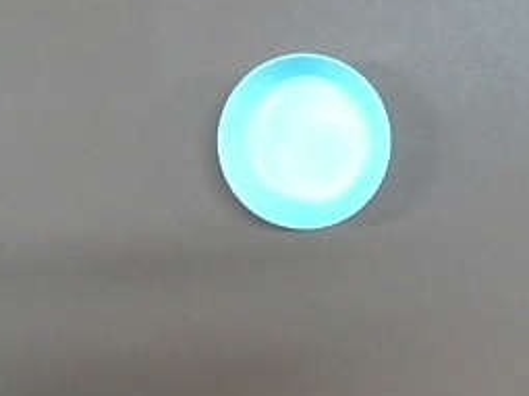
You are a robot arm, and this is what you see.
For my lab report, what is the width of the light blue plastic bowl at <303, 125>?
(A) 80 centimetres (B) 12 centimetres (C) 43 centimetres (D) 23 centimetres
-> B
